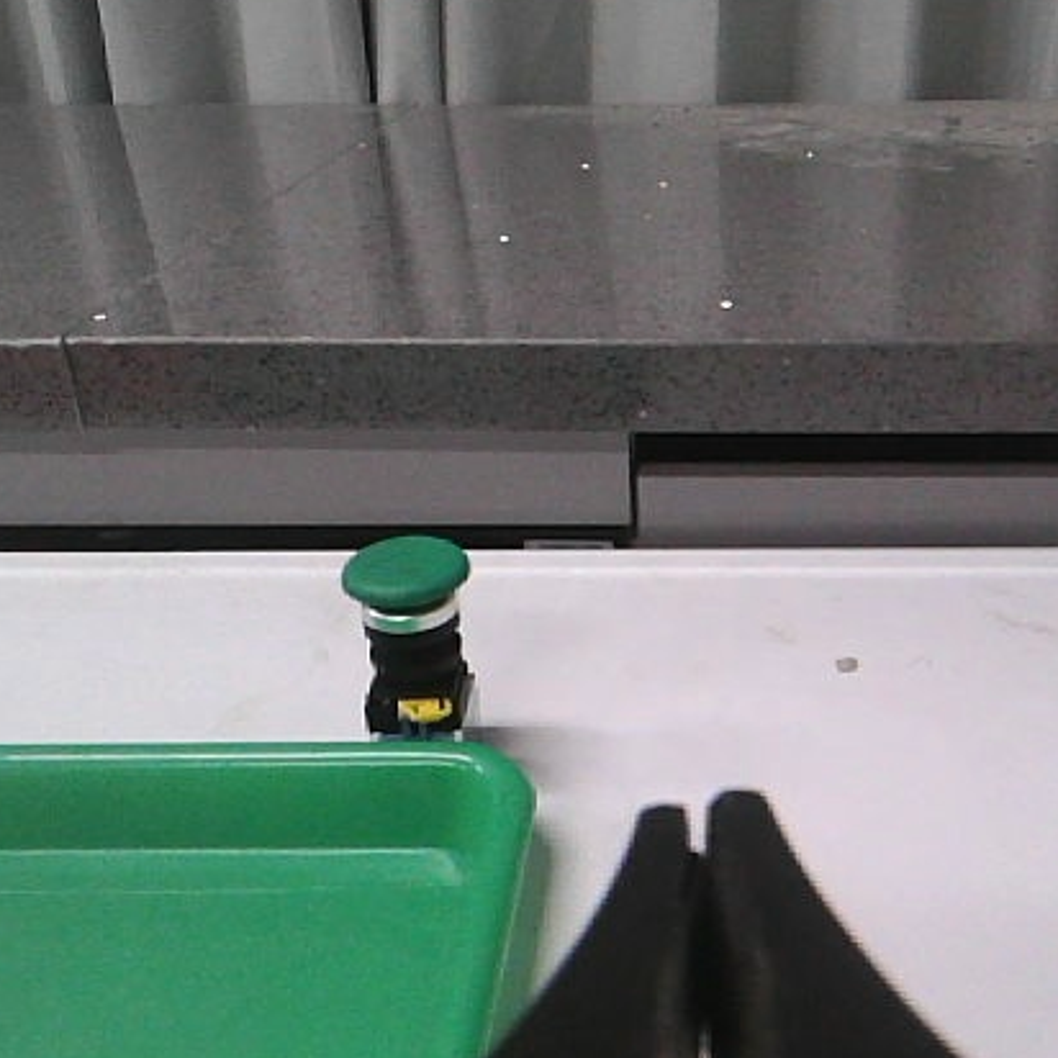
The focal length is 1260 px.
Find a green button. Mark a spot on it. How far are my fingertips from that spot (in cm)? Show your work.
Where the fingertips would meet: at (722, 895), depth ~ 11.7 cm
Green button: at (409, 571), depth ~ 38.4 cm
Ahead = object depth - fingertip depth = 38.4 - 11.7 = 26.7 cm
Right of the fingertips ~ -8.8 cm
Down from the fingertips ~ -2.5 cm
Total distance = sqrt(ahead**2 + right**2 + down**2) = sqrt(26.7**2 + (-8.8)**2 + (-2.5)**2) = 28.2 cm
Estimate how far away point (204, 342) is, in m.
0.510
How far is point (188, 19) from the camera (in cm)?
107.7
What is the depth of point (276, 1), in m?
1.046
